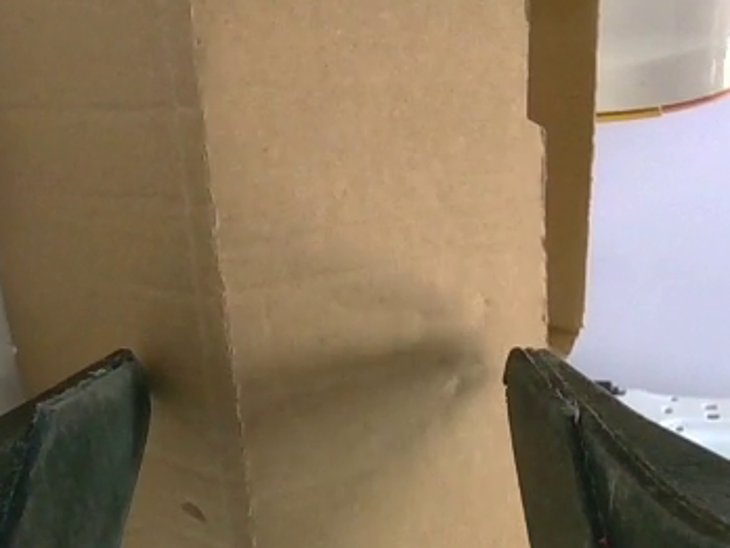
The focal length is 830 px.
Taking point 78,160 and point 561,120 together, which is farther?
point 561,120

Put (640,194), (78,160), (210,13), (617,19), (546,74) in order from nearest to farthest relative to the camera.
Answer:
(210,13) → (78,160) → (546,74) → (617,19) → (640,194)

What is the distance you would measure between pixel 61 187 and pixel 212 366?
44mm

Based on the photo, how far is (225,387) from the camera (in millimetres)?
132

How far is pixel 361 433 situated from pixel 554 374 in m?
0.04

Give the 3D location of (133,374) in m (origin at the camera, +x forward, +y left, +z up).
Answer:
(0.136, 0.038, -0.017)

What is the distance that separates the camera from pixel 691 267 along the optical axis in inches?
32.69

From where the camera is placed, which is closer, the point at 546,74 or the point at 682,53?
the point at 546,74

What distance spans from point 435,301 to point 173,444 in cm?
5.3

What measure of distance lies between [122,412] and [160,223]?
0.03 m

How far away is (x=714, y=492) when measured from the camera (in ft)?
0.27

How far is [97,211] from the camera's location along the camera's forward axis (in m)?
0.14

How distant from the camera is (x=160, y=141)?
12.6 cm

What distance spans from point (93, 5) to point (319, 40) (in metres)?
0.04

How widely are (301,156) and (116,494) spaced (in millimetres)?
60

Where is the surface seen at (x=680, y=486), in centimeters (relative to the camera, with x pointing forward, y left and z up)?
(8.4, -3.2, -2.2)

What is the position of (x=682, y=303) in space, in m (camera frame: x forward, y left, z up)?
(0.846, -0.328, -0.030)

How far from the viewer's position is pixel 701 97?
53.9cm

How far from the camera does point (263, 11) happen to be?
121mm

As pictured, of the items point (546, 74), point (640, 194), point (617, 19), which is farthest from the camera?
point (640, 194)

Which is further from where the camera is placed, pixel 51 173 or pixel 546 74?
pixel 546 74

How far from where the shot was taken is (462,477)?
0.531 feet

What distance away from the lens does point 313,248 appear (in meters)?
0.13
